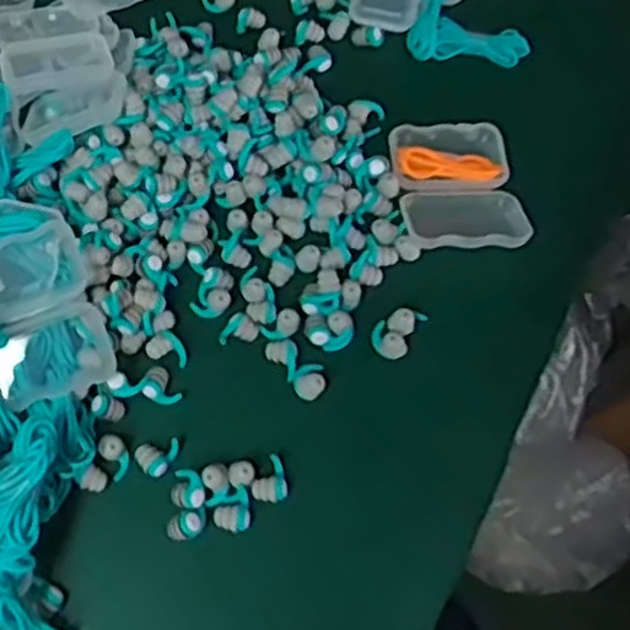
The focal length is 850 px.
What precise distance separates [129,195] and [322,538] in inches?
7.07

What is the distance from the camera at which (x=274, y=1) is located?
479 millimetres

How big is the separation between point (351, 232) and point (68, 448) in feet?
0.56

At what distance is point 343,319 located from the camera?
0.41 m

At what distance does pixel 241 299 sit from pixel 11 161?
0.13 metres

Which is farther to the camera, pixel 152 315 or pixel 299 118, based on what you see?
pixel 299 118

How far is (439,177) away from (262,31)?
0.426ft

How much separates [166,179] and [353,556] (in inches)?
7.48

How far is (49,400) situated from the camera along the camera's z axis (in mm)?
367

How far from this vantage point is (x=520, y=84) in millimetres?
627

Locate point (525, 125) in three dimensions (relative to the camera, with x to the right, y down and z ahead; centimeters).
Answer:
(14.7, -14.0, 65.5)

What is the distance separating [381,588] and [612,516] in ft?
2.80

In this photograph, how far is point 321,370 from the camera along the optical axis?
402mm

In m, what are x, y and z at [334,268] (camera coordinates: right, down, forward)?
(0.007, -0.023, 0.409)

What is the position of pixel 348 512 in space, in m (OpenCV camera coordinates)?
(0.011, 0.083, 0.380)

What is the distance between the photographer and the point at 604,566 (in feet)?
3.71

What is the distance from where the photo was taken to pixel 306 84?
0.46m

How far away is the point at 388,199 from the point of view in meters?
0.44

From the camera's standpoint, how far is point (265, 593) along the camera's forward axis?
367 mm
